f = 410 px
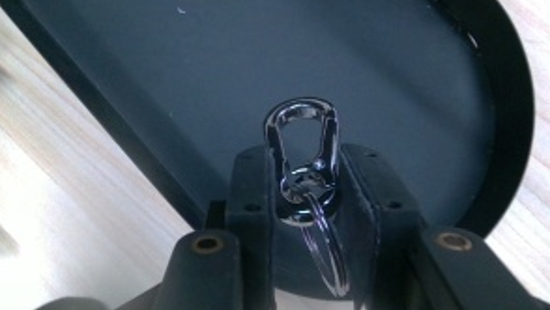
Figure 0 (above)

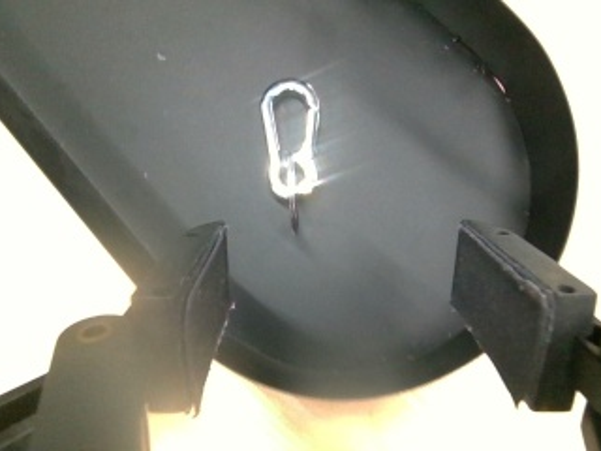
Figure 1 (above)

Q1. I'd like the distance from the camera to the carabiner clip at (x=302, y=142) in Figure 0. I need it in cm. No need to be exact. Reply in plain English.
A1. Depth: 19cm.

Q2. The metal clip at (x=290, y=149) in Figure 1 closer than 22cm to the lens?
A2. yes

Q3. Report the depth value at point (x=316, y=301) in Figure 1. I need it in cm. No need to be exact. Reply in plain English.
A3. I'd estimate 15cm.

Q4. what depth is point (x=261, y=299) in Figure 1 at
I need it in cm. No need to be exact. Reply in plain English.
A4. Around 16cm.

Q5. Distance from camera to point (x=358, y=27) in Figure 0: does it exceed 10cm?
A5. yes

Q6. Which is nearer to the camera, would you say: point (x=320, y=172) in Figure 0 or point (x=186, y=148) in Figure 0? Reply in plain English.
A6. Point (x=320, y=172) in Figure 0.

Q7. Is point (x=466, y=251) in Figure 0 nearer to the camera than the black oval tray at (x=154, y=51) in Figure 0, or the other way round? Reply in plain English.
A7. Point (x=466, y=251) in Figure 0 sits closer.

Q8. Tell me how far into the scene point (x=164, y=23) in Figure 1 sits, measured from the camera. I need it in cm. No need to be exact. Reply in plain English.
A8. The camera is 17cm from point (x=164, y=23) in Figure 1.

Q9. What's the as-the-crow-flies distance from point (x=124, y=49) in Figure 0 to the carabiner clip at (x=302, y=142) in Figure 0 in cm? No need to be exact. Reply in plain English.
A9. They're about 10cm apart.

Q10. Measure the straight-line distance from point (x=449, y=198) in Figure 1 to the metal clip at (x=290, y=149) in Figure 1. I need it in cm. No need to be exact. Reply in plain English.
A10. Around 7cm.

